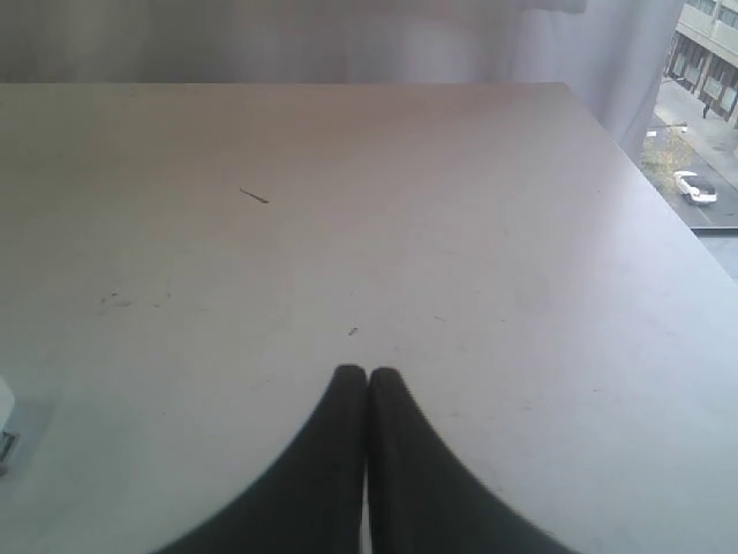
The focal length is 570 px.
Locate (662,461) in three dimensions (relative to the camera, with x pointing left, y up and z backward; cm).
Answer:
(-13.7, -9.8, -26.8)

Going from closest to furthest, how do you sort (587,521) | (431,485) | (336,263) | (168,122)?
(431,485) → (587,521) → (336,263) → (168,122)

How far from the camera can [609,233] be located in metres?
0.417

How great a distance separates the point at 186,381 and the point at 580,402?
210 mm

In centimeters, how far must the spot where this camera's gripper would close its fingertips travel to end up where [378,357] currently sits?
20.8

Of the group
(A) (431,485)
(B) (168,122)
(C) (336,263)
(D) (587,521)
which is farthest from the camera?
(B) (168,122)

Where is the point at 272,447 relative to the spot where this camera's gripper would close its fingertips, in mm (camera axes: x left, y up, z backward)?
(46, -64, -157)

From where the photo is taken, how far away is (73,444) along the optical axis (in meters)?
0.283

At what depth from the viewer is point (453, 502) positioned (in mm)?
70

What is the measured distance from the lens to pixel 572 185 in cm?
47.8

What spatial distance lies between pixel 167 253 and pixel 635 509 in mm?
326

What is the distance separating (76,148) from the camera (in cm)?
56.3

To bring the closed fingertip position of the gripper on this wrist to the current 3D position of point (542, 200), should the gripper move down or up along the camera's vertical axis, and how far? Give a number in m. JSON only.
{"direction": "up", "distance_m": 0.073}

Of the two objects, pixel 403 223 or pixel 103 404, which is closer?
pixel 103 404

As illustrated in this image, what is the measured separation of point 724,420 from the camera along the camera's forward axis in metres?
0.285

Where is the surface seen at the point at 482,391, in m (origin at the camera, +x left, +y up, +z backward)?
(-0.061, -0.075, -0.303)

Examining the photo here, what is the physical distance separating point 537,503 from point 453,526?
212 millimetres

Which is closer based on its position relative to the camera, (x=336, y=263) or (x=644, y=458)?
(x=644, y=458)

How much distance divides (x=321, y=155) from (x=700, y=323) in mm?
339

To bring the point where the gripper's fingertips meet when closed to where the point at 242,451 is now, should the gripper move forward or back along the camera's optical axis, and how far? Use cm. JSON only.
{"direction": "forward", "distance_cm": 15.6}

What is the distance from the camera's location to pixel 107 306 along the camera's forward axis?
0.366 m

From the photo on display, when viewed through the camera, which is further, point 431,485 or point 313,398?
point 313,398

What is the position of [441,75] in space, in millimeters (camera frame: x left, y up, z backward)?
(-92, 221, -719)

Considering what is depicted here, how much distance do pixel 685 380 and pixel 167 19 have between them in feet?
2.106

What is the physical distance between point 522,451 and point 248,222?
26.5 cm

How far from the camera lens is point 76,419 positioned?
0.968 feet

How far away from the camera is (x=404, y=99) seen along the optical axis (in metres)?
0.656
